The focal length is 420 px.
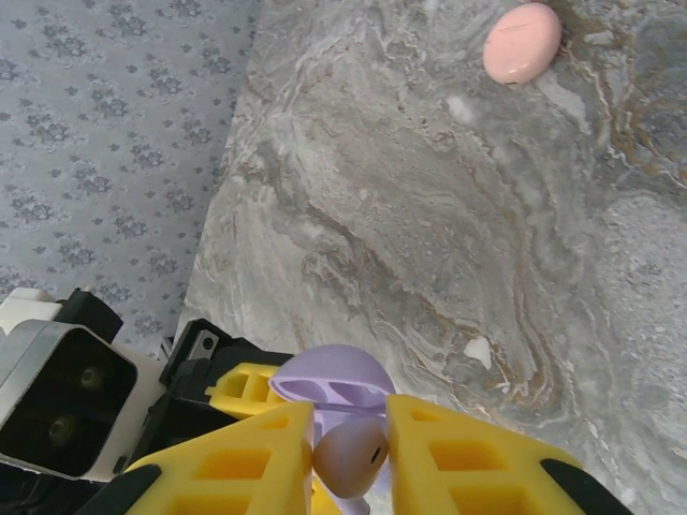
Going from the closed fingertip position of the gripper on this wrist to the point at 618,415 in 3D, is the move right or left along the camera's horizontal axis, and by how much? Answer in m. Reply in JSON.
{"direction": "right", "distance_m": 0.139}

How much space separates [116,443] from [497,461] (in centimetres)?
16.2

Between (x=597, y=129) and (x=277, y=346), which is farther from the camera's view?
(x=277, y=346)

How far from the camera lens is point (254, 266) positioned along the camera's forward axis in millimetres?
532

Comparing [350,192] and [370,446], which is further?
[350,192]

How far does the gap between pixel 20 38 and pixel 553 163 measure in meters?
0.64

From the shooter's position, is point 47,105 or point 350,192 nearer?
point 350,192

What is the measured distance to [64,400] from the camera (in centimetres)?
13.7

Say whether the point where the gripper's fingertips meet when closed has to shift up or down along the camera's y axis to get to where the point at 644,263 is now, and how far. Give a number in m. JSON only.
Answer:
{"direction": "up", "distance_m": 0.033}

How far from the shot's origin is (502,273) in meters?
0.27

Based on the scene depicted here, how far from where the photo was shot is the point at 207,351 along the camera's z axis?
206mm

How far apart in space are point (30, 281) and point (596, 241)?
71.6cm

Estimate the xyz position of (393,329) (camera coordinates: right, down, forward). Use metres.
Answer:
(0.039, 0.058, 0.339)

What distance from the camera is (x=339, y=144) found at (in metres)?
0.43

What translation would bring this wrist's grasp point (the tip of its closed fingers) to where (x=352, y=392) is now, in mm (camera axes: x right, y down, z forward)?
(1, 7, 38)

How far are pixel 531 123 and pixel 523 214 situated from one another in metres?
0.06

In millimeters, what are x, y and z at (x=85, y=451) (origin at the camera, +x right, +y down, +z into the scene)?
(-90, 67, 144)

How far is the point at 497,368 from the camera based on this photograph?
266mm

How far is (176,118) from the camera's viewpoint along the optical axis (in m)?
0.66

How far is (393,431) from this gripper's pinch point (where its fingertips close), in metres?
0.02

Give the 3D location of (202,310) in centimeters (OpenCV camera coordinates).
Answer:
(-21.8, 8.0, 63.9)

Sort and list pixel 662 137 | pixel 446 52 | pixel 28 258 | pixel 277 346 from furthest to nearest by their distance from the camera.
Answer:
pixel 28 258, pixel 277 346, pixel 446 52, pixel 662 137

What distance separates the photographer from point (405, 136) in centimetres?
35.8

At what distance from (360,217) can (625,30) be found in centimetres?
23.0

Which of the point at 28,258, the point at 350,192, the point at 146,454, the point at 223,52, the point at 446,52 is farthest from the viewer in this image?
the point at 223,52

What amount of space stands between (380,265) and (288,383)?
0.744ft

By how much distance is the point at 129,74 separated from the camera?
0.60 meters
